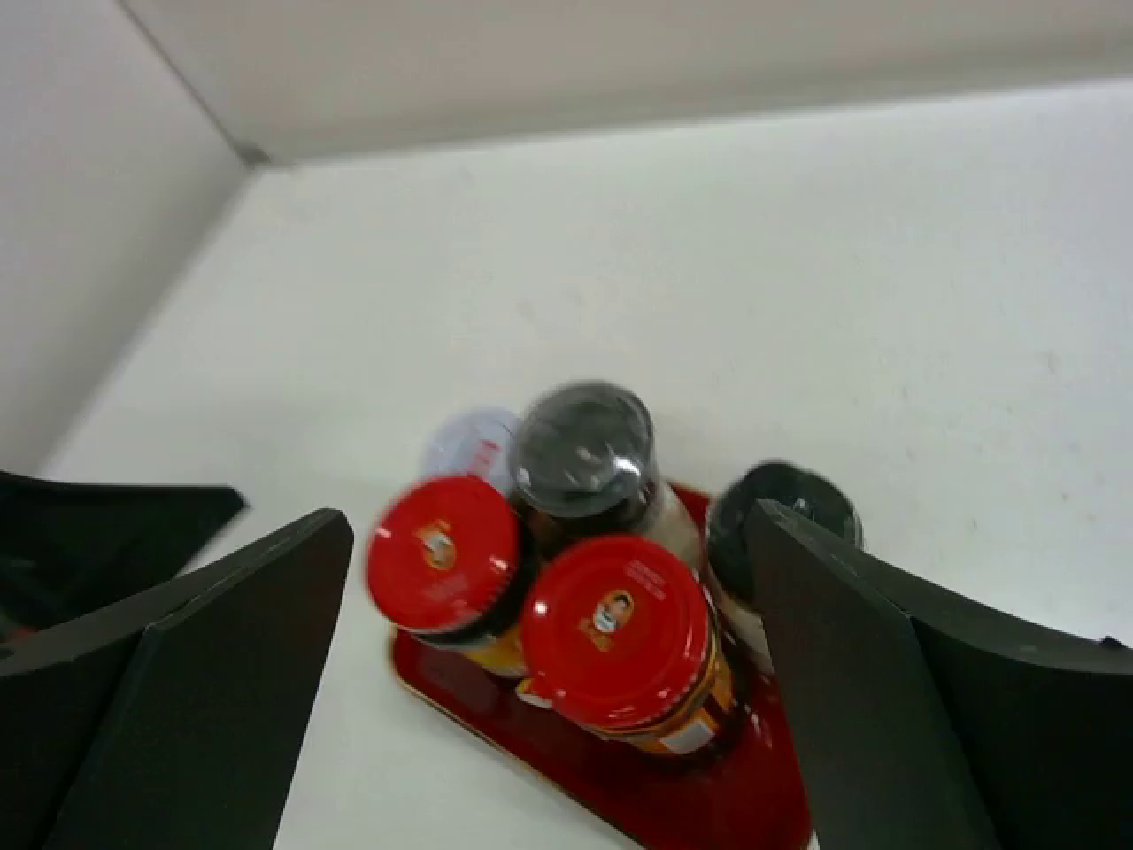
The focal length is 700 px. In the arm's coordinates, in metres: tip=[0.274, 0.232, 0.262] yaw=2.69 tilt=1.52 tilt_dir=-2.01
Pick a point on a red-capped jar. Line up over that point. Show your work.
Red-capped jar: pixel (627, 663)
Going straight down, the gripper lands at: (657, 667)
Error right in the image ≈ -0.010 m
Error up in the image ≈ 0.002 m
Image right, in the arm's axes = (cos(yaw), sin(yaw)) = (cos(2.69), sin(2.69)) = (-0.900, 0.436)
Image up, in the arm's axes = (-sin(yaw), cos(yaw)) = (-0.436, -0.900)
Move = error right × image right + error up × image up = -0.010 × (-0.900, 0.436) + 0.002 × (-0.436, -0.900) = (0.008, -0.006) m
New position = tip + move = (0.274, 0.232) + (0.008, -0.006) = (0.282, 0.226) m
Length of the move = √(0.008² + (-0.006)²) = 0.010 m
Lined up before moving (within 0.02 m)? 0.010 < 0.02, so yes
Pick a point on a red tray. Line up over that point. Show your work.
Red tray: pixel (737, 797)
Going straight down, the gripper lands at: (657, 667)
Error right in the image ≈ 0.002 m
Error up in the image ≈ -0.018 m
Image right, in the arm's axes = (cos(yaw), sin(yaw)) = (cos(2.69), sin(2.69)) = (-0.900, 0.436)
Image up, in the arm's axes = (-sin(yaw), cos(yaw)) = (-0.436, -0.900)
Move = error right × image right + error up × image up = 0.002 × (-0.900, 0.436) + (-0.018) × (-0.436, -0.900) = (0.006, 0.017) m
New position = tip + move = (0.274, 0.232) + (0.006, 0.017) = (0.280, 0.249) m
Length of the move = √(0.006² + 0.017²) = 0.018 m
Lined up before moving (within 0.02 m)? 0.018 < 0.02, so yes
